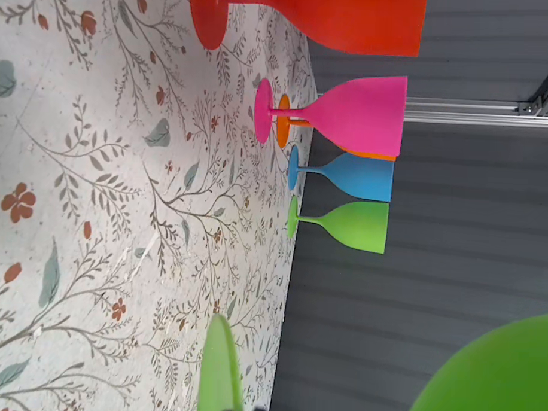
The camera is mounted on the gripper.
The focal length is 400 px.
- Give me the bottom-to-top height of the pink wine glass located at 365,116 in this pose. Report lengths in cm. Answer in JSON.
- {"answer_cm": 15.6}
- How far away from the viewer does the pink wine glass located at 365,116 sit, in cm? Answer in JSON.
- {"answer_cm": 44.3}
